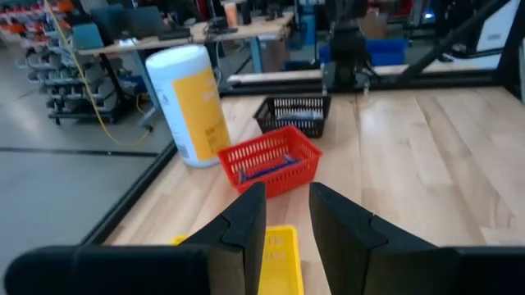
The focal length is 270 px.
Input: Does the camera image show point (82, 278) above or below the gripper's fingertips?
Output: Below
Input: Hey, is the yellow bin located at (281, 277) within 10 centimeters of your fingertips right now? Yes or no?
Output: No
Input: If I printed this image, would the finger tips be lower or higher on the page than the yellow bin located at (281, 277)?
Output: Higher
